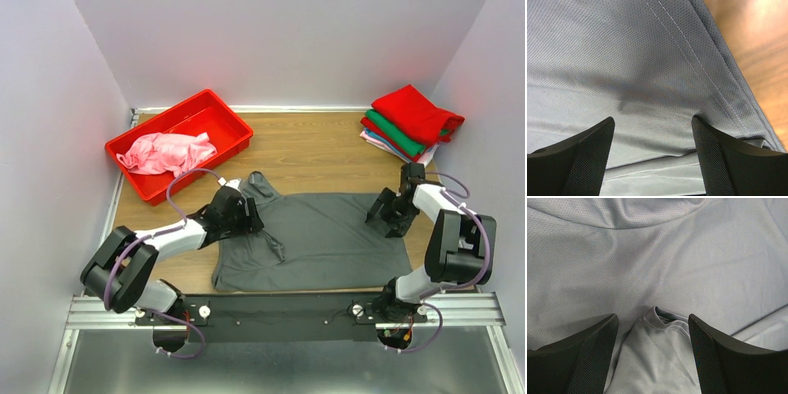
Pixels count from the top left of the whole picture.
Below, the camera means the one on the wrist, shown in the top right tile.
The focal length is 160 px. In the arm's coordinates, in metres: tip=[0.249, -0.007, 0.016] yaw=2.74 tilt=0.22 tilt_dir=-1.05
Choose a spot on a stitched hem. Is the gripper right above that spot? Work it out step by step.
Stitched hem: at (706, 81)
Going straight down, the gripper lands at: (653, 113)
Error right in the picture ≈ 0.042 m
Error up in the picture ≈ 0.043 m
Picture right, in the arm's axes = (cos(yaw), sin(yaw)) = (cos(2.74), sin(2.74)) = (-0.920, 0.391)
Picture up, in the arm's axes = (-sin(yaw), cos(yaw)) = (-0.391, -0.920)
Move = error right × picture right + error up × picture up = 0.042 × (-0.920, 0.391) + 0.043 × (-0.391, -0.920) = (-0.055, -0.023) m
Target = tip + move = (0.249, -0.007) + (-0.055, -0.023) = (0.194, -0.030) m
Length of the move = √((-0.055)² + (-0.023)²) = 0.060 m
Lined up (within 0.02 m)? 0.060 ≥ 0.02, so no
